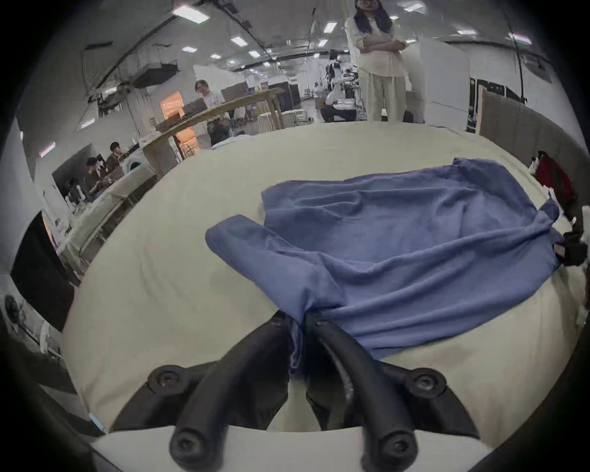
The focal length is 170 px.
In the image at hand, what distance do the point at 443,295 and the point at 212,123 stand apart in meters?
2.869

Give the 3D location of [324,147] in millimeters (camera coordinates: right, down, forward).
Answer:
(86, -266, 479)

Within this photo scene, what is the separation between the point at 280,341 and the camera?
0.076m

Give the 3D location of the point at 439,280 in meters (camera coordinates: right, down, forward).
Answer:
(0.137, 0.042, 0.126)

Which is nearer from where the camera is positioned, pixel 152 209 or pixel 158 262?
pixel 158 262

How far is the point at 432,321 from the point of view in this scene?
110mm

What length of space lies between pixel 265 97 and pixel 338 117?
2200 millimetres

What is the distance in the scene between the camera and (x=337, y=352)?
0.064m

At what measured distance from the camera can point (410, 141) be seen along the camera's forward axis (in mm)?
465

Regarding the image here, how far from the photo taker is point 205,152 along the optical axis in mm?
849

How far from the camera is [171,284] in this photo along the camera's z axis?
0.699 ft

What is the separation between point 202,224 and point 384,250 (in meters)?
0.308

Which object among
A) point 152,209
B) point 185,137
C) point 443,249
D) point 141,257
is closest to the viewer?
point 443,249

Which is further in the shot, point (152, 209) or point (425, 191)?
point (152, 209)

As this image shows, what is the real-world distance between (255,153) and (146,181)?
1576 mm

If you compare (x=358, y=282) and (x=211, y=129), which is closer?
(x=358, y=282)

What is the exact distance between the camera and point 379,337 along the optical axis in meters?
0.118

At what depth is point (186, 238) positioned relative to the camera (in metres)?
0.284

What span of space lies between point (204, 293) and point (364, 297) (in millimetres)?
185

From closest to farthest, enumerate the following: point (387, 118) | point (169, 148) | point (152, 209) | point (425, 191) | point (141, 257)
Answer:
point (425, 191)
point (141, 257)
point (152, 209)
point (387, 118)
point (169, 148)

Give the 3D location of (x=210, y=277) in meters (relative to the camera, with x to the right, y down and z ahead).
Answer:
(-0.114, 0.054, 0.212)

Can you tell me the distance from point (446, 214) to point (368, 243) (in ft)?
0.462

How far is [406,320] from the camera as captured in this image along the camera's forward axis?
118 millimetres
